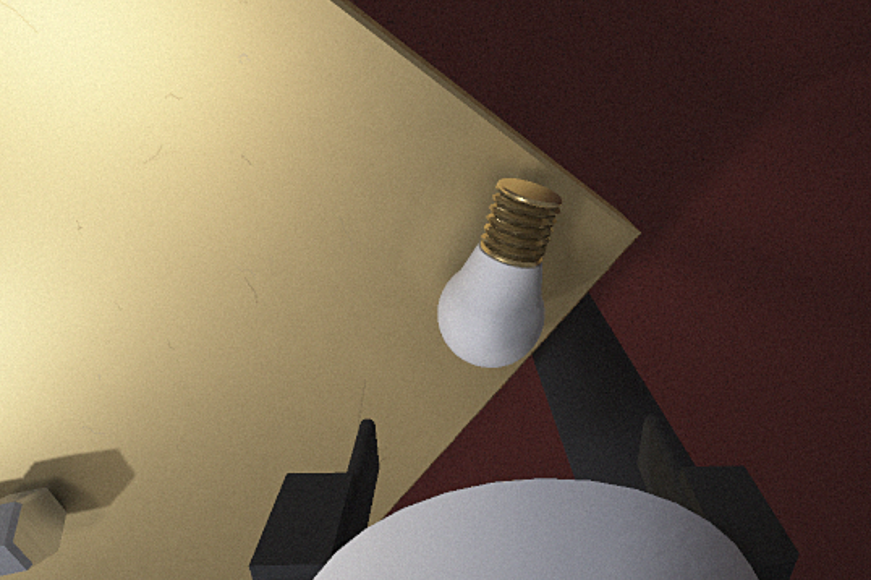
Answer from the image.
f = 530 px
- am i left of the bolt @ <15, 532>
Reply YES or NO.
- NO.
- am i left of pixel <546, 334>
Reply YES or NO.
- YES.
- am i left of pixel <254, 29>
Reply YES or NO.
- NO.
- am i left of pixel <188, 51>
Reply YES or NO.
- NO.
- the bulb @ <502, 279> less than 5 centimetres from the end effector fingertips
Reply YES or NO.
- NO.
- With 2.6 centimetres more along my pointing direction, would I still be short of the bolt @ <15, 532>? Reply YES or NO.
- YES.
